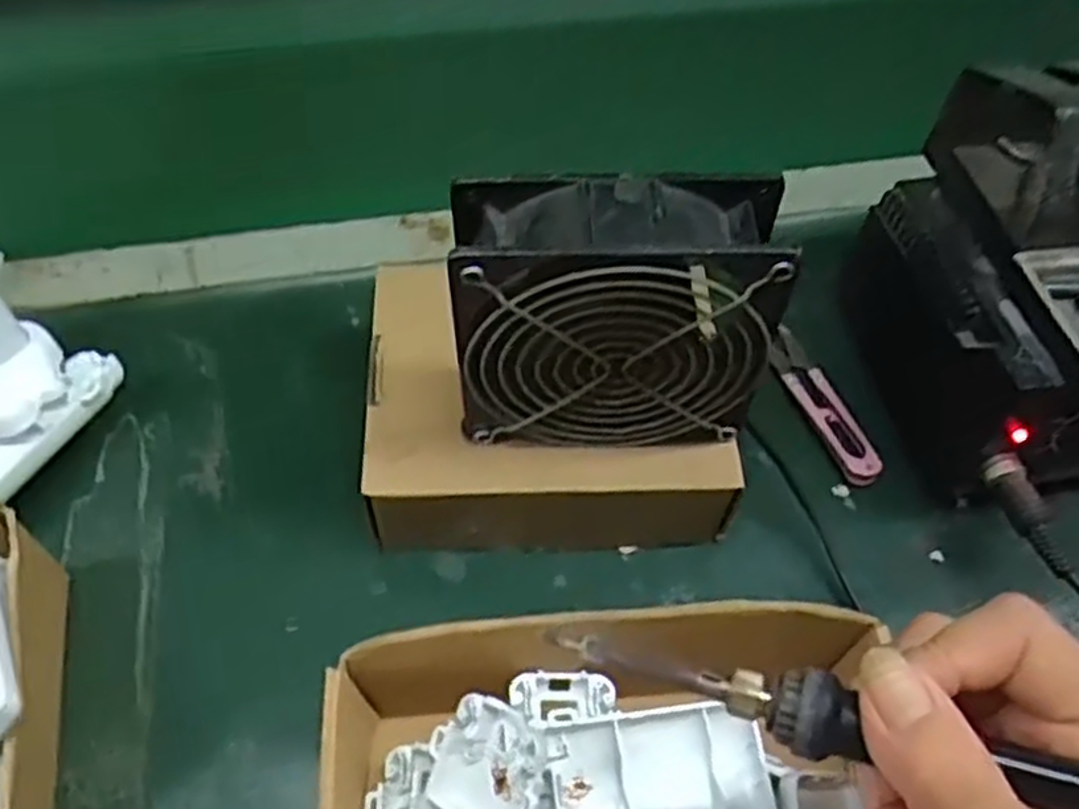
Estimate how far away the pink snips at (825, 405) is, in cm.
48.4
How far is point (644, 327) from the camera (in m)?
0.339
